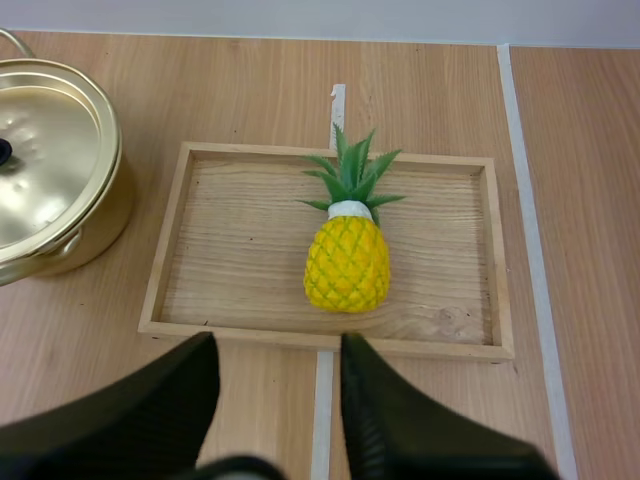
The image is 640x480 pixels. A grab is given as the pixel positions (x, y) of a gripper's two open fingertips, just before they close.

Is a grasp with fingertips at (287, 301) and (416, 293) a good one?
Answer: No

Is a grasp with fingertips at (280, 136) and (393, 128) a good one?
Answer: No

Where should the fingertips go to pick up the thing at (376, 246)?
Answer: [[283, 234], [407, 226]]

